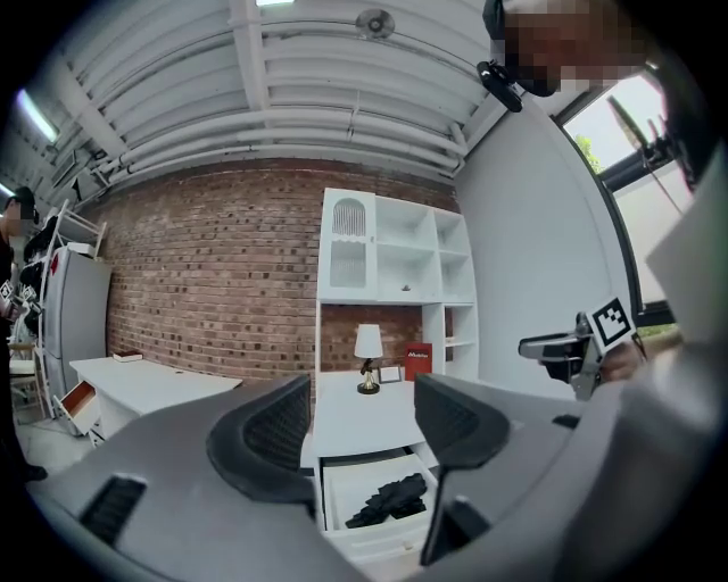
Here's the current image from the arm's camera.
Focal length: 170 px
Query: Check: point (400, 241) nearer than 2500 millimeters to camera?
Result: Yes
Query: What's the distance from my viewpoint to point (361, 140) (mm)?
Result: The camera is 1106 millimeters from point (361, 140).
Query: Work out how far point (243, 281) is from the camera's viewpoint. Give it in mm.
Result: Close to 1035 millimeters.
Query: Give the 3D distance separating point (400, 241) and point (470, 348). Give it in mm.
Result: Just about 903 millimeters.
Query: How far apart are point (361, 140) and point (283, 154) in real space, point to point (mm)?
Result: approx 725 millimeters
